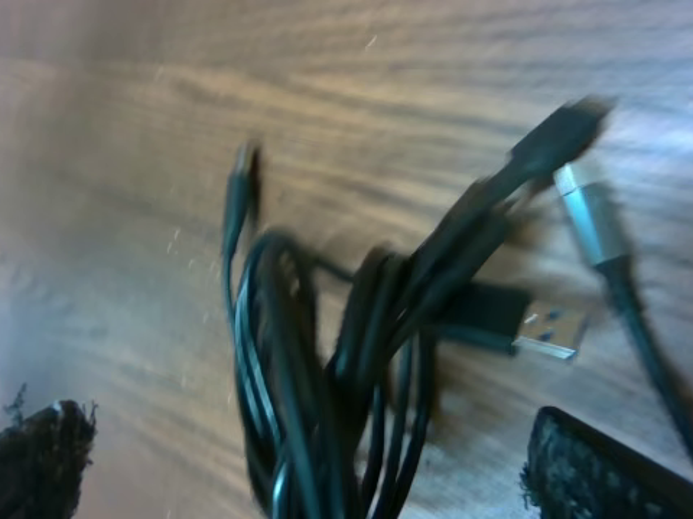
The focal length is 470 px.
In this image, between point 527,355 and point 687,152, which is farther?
point 527,355

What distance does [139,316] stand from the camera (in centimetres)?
26.9

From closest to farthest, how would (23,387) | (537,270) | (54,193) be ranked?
(537,270)
(54,193)
(23,387)

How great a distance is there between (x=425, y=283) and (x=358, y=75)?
0.084 m

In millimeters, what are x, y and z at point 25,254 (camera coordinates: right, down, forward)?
(-261, -4, 361)

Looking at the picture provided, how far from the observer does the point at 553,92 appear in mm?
140

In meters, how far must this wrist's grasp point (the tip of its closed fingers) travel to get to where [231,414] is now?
0.148

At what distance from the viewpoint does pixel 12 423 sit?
0.395 meters

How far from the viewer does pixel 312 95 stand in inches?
7.46

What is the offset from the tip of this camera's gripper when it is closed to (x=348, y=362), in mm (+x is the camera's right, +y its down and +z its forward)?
(7, -3, 48)

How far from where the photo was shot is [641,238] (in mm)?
130

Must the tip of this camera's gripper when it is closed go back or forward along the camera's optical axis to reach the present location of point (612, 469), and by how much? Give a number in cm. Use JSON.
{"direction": "back", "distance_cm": 2.2}

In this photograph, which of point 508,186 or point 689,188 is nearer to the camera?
point 689,188

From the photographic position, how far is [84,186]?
11.81 inches

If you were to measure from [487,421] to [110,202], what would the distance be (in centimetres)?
24.7

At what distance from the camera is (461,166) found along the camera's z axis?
15.6cm

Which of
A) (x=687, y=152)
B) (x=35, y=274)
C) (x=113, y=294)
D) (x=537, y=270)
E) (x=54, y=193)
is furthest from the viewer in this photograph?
(x=35, y=274)

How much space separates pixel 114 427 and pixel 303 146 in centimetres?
22.7

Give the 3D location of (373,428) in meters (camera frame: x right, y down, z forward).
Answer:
(0.010, 0.063, 0.174)

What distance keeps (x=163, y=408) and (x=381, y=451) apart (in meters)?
0.146

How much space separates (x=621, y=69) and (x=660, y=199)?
0.037 m

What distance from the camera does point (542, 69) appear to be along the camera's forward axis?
0.141 meters

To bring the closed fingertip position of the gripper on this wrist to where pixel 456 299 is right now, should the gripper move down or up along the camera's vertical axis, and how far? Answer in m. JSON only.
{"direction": "up", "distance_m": 0.022}

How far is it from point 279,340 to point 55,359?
289 mm

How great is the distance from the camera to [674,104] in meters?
0.124

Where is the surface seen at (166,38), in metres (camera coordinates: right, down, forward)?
(-0.096, -0.119, 0.243)
